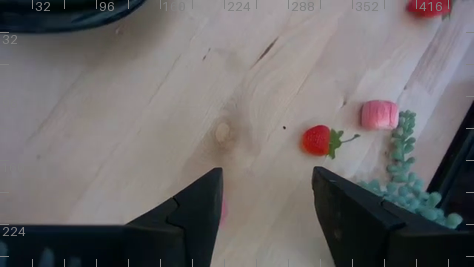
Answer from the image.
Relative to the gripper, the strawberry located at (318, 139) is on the right.
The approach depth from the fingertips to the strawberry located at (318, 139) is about 10 cm.
